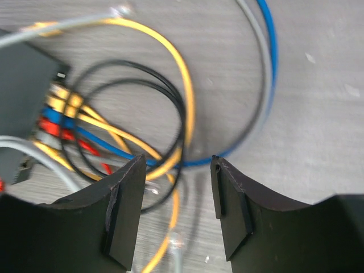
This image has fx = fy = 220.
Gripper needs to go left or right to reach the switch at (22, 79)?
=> left
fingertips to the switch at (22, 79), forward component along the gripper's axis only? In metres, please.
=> 0.12
